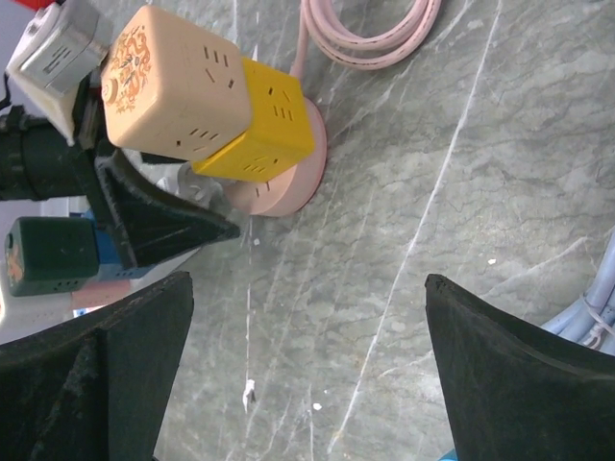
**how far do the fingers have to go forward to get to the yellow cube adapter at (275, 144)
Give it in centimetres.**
12.2 centimetres

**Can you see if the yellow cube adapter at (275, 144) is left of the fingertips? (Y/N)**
Y

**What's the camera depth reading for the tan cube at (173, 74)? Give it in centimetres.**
19.6 centimetres

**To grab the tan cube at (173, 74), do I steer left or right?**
left

